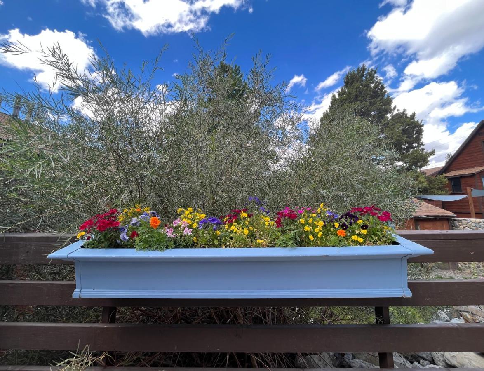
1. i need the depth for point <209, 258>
That's 4.1 feet.
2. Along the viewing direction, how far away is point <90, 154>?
Close to 5.3 feet.
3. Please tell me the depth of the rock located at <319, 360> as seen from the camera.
That's 6.7 feet.
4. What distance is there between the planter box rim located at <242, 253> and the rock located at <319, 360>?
~4.6 feet
